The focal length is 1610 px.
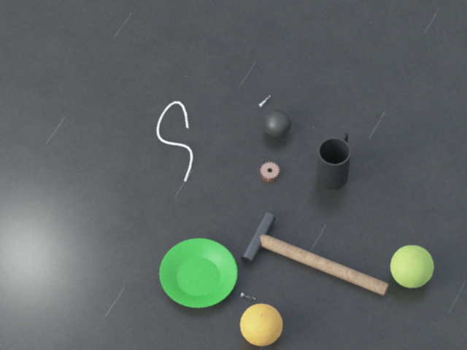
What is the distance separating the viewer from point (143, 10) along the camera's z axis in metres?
3.496

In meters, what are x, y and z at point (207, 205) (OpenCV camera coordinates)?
(-0.052, 0.063, 3.244)

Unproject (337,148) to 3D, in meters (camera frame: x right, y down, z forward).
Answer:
(0.210, -0.054, 3.238)

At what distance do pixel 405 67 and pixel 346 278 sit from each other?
1.746 feet

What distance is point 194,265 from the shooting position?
10.401 feet

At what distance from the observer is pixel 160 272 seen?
3.144 meters

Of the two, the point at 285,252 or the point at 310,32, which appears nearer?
the point at 285,252

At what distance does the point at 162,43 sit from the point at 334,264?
2.143 ft

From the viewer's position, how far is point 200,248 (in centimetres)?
318.0

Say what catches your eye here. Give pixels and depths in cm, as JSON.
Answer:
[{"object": "mug", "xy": [333, 162], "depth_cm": 328.8}]

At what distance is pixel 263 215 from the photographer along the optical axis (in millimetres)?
3206

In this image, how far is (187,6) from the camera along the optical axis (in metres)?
3.500

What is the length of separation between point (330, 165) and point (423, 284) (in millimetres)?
298

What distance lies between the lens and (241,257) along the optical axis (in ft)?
10.377

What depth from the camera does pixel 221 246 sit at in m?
3.172

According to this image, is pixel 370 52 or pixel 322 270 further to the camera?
pixel 370 52

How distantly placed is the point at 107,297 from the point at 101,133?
38.1 centimetres
